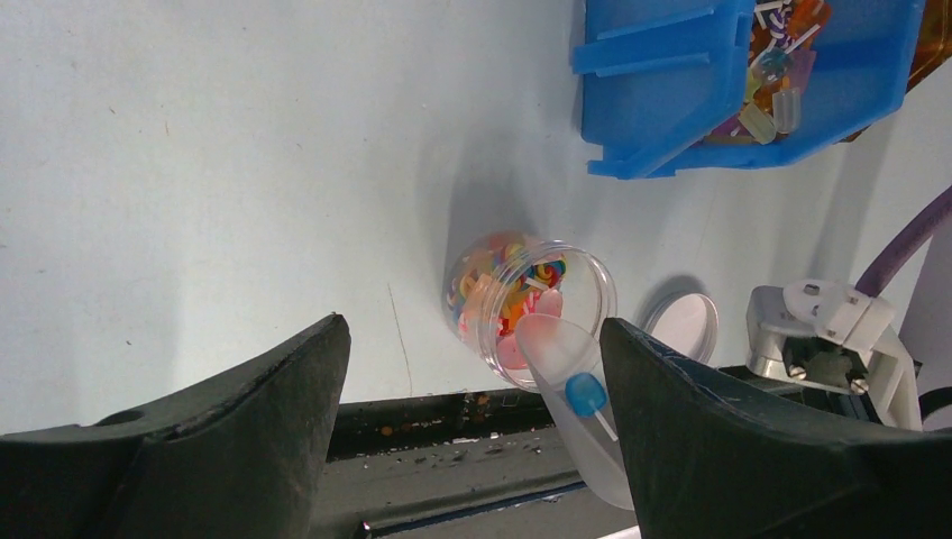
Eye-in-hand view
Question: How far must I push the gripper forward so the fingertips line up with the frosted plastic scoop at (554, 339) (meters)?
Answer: About 0.054 m.

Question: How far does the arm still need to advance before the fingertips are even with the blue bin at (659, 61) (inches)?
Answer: About 5.5 in.

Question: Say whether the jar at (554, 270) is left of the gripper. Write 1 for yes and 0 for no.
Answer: 0

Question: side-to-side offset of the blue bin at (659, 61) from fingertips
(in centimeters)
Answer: 8.9 cm right.

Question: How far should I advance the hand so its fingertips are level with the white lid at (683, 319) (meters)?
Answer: About 0.143 m.

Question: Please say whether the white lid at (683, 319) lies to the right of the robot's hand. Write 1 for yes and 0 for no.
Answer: 1

